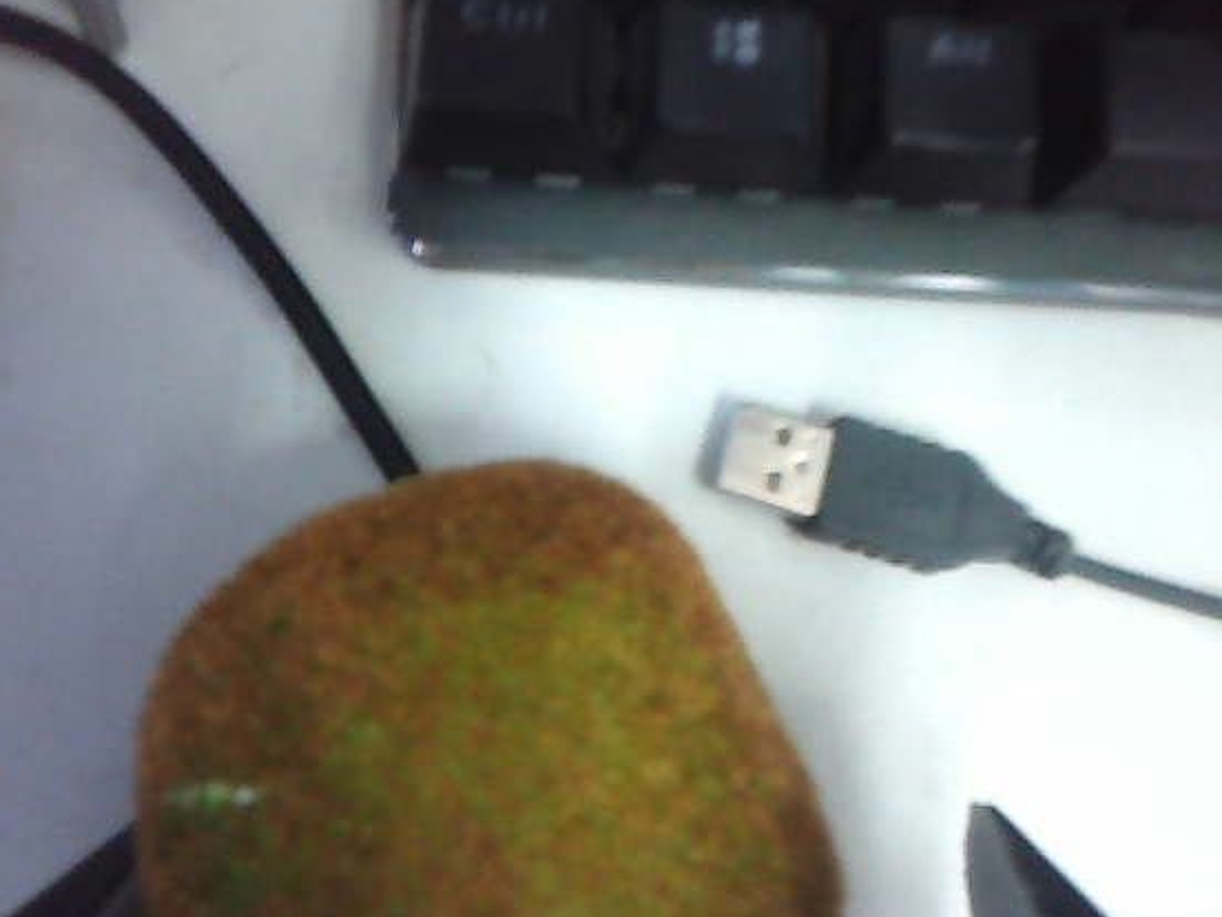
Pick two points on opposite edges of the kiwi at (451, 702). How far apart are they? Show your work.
Physical span ≈ 5.1 cm
Opposite edges: (147, 702), (769, 702)
Span in the image = 769 − 147 = 622 px
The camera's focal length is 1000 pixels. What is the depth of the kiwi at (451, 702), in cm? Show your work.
Distance from the camera = focal length × physical span ÷ span in the image = 1000 × 5.1 ÷ 622 = 8.2 cm
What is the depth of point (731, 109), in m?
0.100
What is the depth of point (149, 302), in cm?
12.4
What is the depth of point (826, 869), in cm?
8.6
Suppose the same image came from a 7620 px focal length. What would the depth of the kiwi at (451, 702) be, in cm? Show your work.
Distance from the camera = focal length × physical span ÷ span in the image = 7620 × 5.1 ÷ 622 = 62.5 cm
